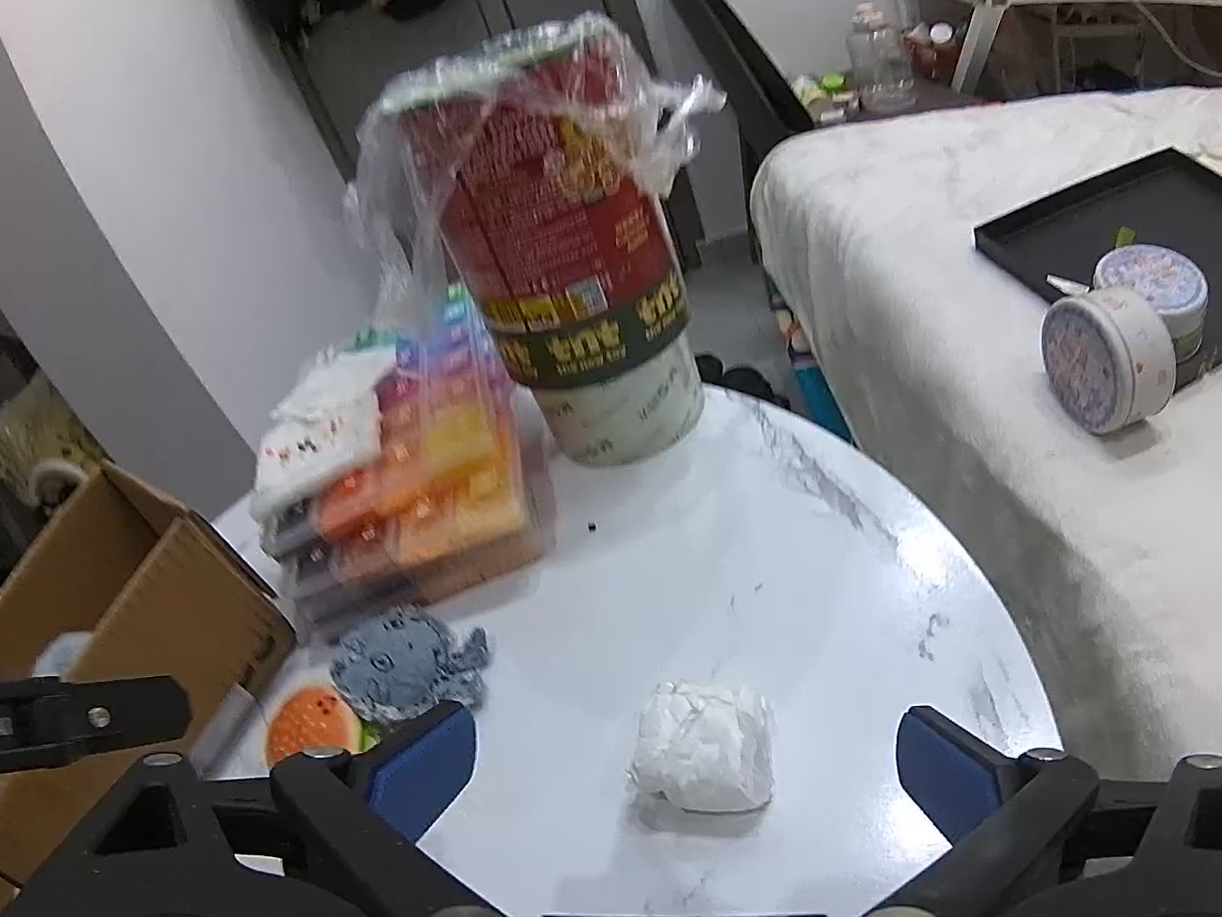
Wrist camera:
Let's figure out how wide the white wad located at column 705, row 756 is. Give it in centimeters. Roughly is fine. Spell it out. Five centimetres.
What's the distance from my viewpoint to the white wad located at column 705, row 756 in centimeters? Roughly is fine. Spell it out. Twenty-three centimetres.
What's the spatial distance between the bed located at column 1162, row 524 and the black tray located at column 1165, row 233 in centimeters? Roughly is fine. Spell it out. Fifty-one centimetres.
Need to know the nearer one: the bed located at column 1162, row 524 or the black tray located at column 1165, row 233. The bed.
